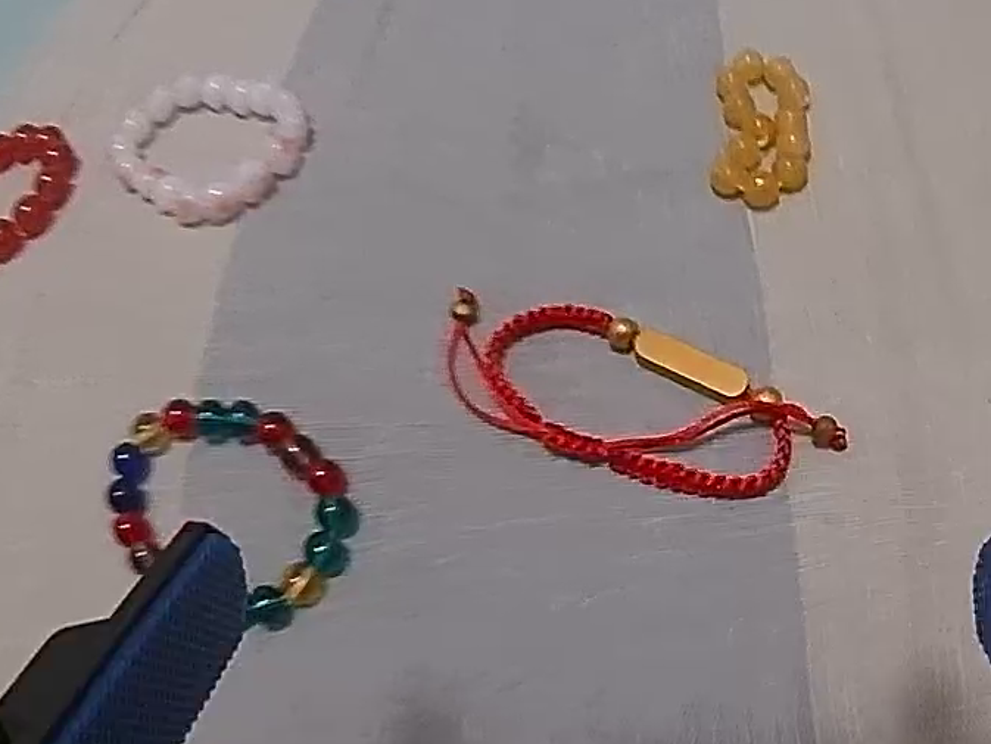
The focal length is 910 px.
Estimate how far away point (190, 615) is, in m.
0.092
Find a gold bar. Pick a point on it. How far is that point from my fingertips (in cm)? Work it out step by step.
Where the fingertips would meet: at (627, 535), depth ≈ 12.9 cm
Gold bar: at (672, 358), depth ≈ 21.8 cm
Ahead = object depth - fingertip depth = 21.8 - 12.9 = 8.9 cm
Right of the fingertips ≈ 1.2 cm
Down from the fingertips ≈ -1.9 cm
Total distance = sqrt(ahead^2 + right^2 + down^2) = sqrt(8.9^2 + 1.2^2 + (-1.9)^2) = 9.2 cm
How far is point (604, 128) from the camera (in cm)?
27.1
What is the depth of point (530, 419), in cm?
21.3
